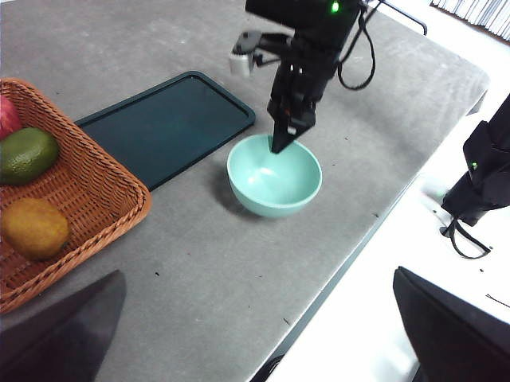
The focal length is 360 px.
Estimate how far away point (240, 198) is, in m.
0.461
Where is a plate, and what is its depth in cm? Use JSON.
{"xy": [166, 123], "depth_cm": 56.7}
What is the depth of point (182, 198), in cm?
49.0
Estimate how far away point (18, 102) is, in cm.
48.3
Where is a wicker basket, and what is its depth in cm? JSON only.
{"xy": [111, 200], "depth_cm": 43.6}
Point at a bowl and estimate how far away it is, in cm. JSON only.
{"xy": [275, 177], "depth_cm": 51.7}
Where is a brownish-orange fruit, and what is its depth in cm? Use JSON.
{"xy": [33, 228], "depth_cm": 36.8}
